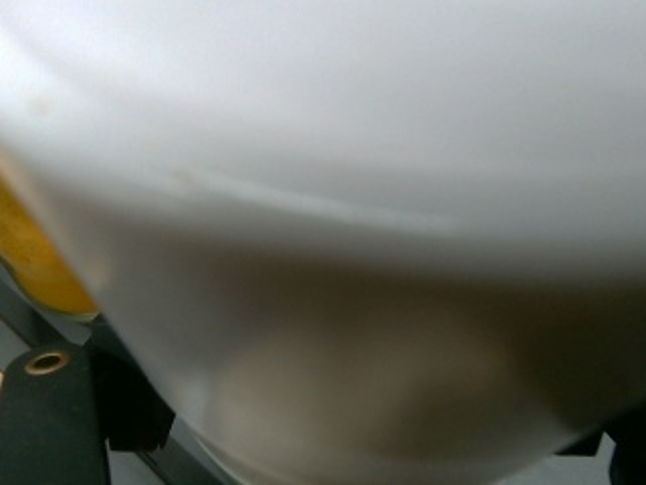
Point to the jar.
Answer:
[23,233]

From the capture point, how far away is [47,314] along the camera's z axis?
161mm

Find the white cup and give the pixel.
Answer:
(376, 190)

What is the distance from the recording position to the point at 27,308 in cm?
16.5

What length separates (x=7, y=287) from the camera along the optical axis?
0.17m

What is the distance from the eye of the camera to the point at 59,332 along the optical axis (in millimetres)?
161

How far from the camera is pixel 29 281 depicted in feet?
0.48
